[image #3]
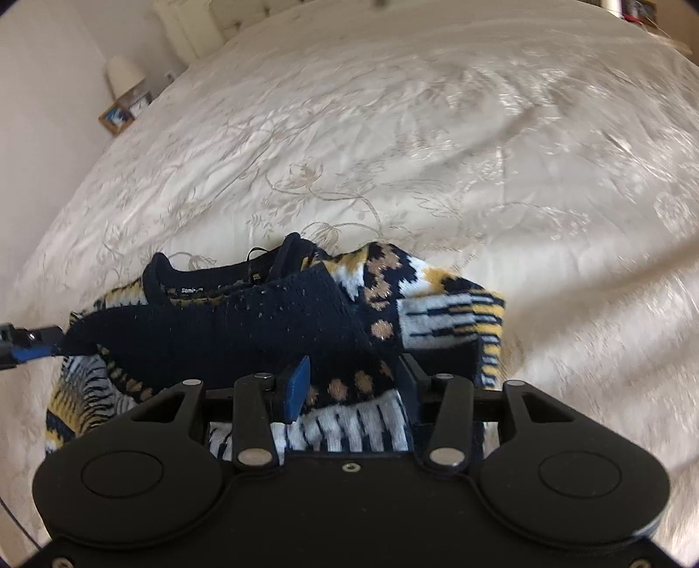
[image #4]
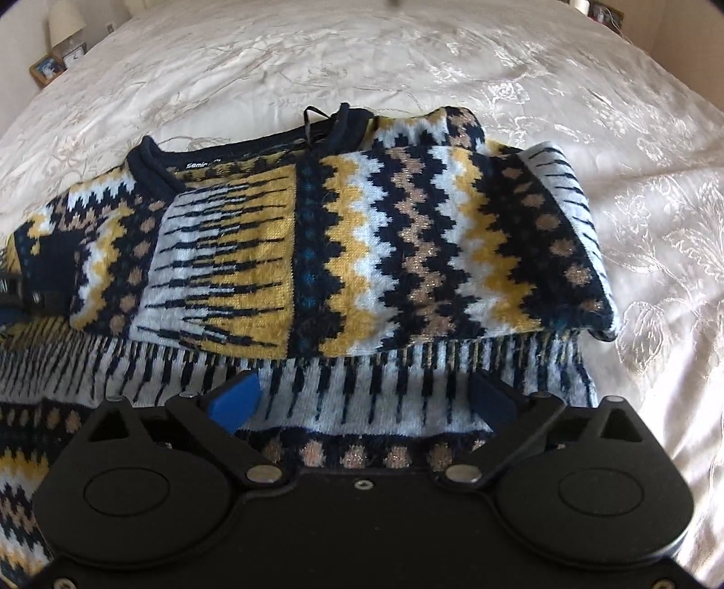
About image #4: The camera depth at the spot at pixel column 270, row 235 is 169 mm.
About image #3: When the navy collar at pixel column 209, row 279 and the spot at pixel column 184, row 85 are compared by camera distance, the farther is the spot at pixel column 184, row 85.
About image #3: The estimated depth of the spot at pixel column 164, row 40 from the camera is 1166 mm.
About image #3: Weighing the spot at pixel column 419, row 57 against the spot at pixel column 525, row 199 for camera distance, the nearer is the spot at pixel column 525, row 199.
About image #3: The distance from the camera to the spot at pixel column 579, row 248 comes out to 190 mm.
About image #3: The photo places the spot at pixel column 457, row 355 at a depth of 166 mm.
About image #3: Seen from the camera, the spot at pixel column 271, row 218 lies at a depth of 300 mm.
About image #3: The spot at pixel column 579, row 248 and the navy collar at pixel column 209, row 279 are 307 mm apart.
